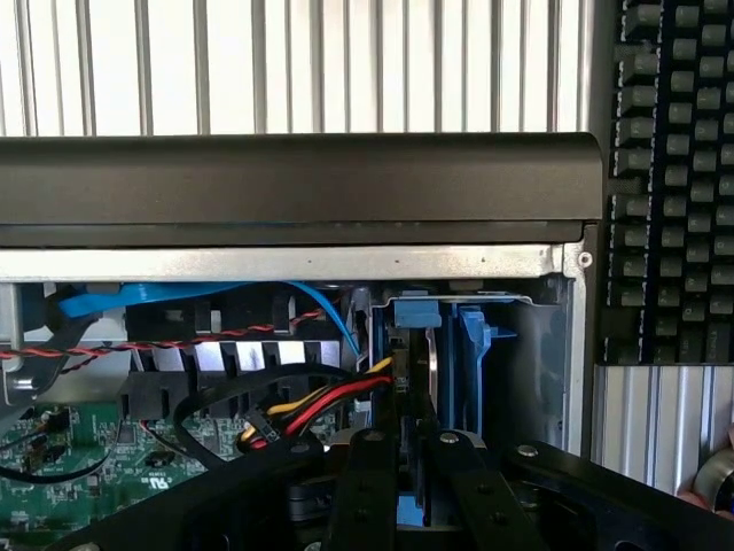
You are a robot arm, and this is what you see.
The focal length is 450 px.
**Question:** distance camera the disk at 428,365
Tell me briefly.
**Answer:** 17 cm, roughly.

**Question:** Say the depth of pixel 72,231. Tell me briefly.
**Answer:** I'd estimate 15 cm.

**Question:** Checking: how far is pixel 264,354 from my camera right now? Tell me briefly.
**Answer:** It's 22 cm away.

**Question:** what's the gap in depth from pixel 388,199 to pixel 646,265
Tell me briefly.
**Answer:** Estimated 14 cm.

